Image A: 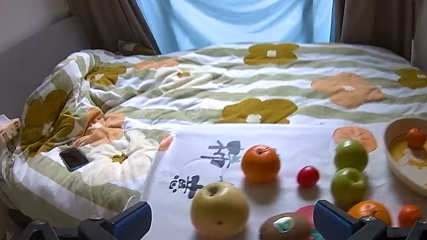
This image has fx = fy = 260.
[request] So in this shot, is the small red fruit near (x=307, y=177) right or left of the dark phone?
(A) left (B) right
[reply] (B) right
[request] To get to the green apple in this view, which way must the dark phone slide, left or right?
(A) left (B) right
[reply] (B) right
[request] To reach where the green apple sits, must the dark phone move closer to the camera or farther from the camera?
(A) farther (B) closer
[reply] (B) closer
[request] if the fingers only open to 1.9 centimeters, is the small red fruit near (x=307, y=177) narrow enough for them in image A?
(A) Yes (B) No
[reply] (B) No
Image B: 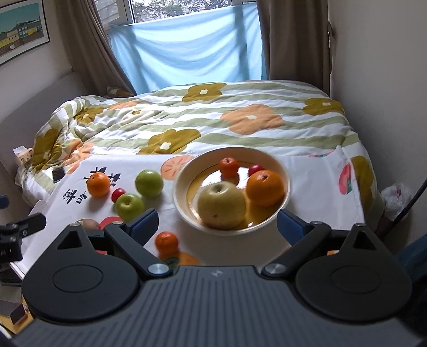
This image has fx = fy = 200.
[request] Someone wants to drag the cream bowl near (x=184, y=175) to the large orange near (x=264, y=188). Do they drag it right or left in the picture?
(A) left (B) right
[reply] (B) right
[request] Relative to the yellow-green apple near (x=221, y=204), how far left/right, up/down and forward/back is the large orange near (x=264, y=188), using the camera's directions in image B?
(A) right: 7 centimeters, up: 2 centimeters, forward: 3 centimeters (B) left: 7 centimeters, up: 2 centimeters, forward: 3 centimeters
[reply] (A) right: 7 centimeters, up: 2 centimeters, forward: 3 centimeters
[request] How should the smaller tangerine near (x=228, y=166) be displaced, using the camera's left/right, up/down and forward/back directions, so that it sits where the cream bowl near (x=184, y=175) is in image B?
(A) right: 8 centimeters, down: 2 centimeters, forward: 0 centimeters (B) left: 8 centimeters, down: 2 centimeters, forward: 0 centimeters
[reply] (B) left: 8 centimeters, down: 2 centimeters, forward: 0 centimeters
